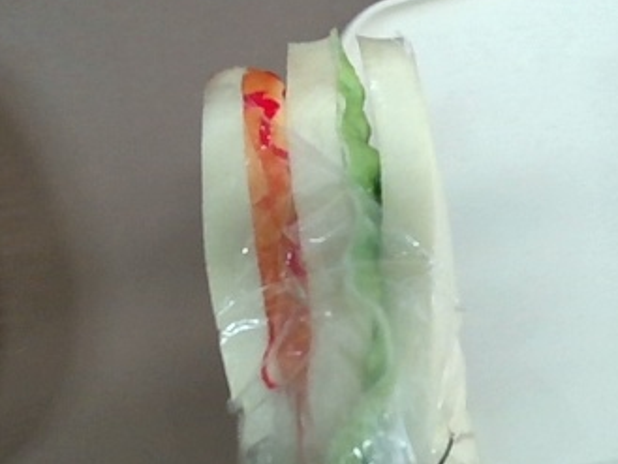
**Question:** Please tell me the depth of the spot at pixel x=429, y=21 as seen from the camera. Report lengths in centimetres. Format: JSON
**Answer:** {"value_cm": 31.7}

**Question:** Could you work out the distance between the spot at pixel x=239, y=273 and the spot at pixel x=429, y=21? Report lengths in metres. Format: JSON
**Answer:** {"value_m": 0.208}

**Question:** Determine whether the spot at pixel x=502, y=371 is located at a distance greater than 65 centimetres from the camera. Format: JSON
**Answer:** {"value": false}

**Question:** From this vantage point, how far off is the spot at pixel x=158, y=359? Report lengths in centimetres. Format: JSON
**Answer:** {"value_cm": 40.0}

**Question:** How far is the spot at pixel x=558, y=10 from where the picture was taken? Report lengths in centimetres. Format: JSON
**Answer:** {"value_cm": 30.2}

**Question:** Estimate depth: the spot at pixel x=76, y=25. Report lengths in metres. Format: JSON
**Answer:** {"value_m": 0.360}

